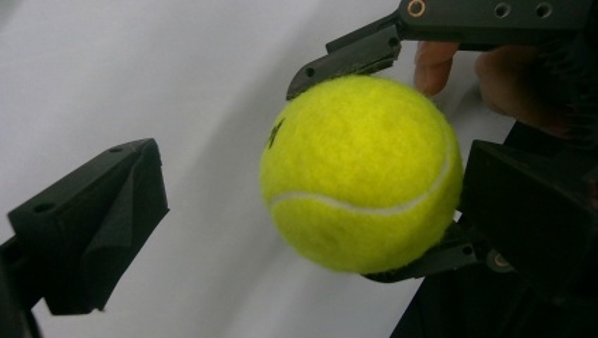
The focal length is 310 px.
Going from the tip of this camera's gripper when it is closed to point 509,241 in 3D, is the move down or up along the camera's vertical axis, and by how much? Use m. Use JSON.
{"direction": "down", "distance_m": 0.022}

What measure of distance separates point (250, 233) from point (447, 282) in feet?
0.43

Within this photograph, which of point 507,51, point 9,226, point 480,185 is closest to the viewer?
point 480,185

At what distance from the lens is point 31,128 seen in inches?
6.55

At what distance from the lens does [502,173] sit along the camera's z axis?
7.6cm

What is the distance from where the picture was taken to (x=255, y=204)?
7.19 inches

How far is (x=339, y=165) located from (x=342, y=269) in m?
0.04

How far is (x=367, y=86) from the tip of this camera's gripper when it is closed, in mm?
32

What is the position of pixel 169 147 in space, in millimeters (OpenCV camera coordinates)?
(-74, -13, 176)

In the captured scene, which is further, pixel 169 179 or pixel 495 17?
pixel 169 179

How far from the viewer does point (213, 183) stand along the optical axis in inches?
7.06

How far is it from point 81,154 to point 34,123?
0.03m

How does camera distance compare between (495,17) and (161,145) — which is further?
(161,145)

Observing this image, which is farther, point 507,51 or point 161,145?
point 161,145

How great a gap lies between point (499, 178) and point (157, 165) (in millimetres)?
91

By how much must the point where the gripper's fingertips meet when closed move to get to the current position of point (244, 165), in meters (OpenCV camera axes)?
(-0.037, 0.002, 0.074)

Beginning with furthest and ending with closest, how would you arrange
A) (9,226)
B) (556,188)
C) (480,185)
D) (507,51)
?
(9,226), (507,51), (480,185), (556,188)

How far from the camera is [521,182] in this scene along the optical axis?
2.79 inches

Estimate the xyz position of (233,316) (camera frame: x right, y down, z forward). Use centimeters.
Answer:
(-3.9, 8.8, 18.2)

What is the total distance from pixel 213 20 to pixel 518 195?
17.3 cm

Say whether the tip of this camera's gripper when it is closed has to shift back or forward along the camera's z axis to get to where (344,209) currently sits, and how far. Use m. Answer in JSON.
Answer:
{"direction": "back", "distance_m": 0.026}

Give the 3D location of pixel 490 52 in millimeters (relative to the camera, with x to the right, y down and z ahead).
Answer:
(91, -56, 146)

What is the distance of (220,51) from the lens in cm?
17.8

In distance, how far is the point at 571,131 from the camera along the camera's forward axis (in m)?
0.10

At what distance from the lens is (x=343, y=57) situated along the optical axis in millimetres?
101

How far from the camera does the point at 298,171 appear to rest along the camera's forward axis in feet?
0.28
